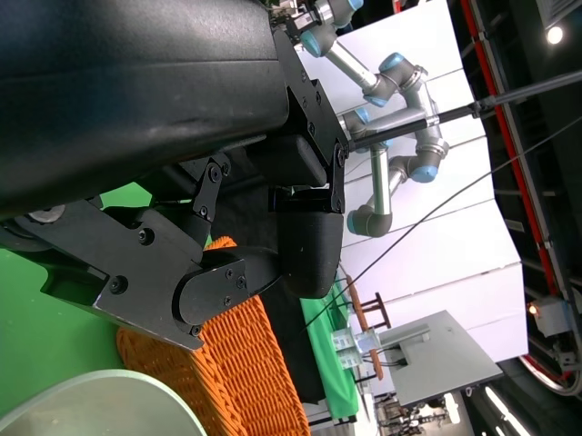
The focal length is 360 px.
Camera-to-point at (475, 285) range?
~2.06m

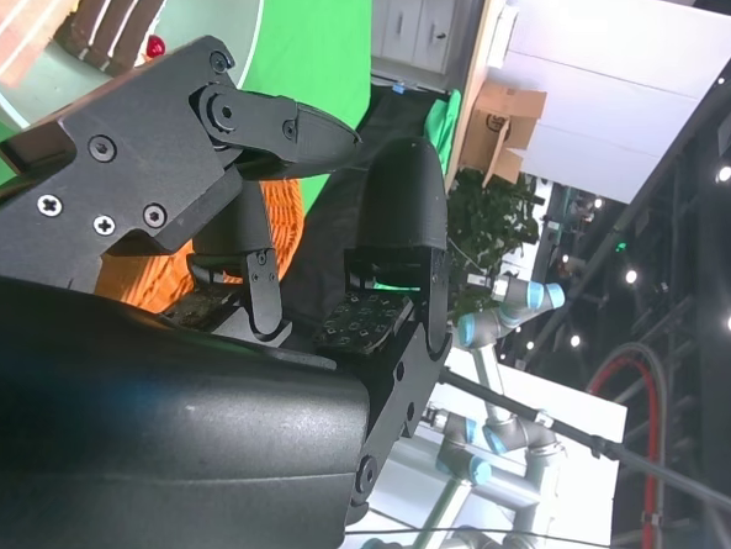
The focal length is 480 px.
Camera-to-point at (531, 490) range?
~1.63m

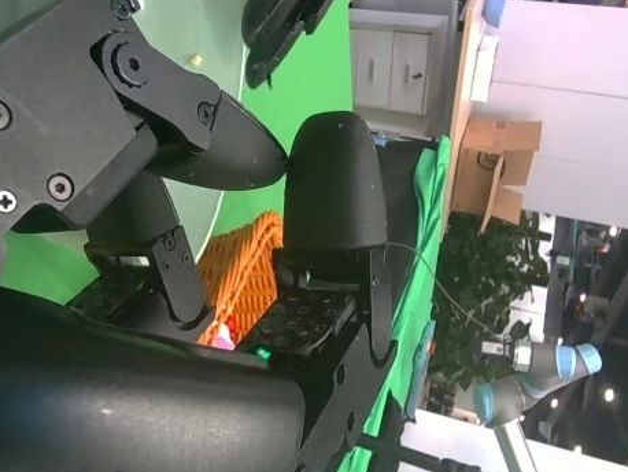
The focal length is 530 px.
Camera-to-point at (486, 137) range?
~2.36m

